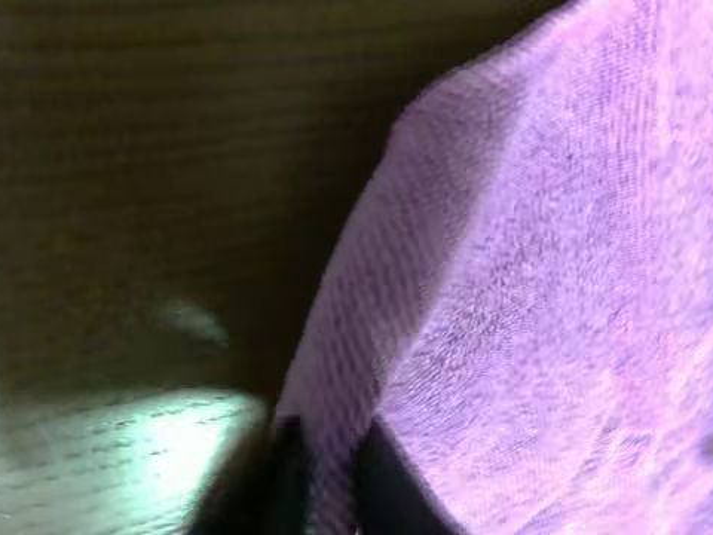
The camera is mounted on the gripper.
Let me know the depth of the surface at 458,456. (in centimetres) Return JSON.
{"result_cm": 13.2}
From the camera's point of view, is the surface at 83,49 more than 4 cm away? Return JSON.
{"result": true}
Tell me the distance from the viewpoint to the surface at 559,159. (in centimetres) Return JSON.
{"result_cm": 11.4}
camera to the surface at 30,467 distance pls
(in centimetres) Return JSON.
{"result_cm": 8.7}
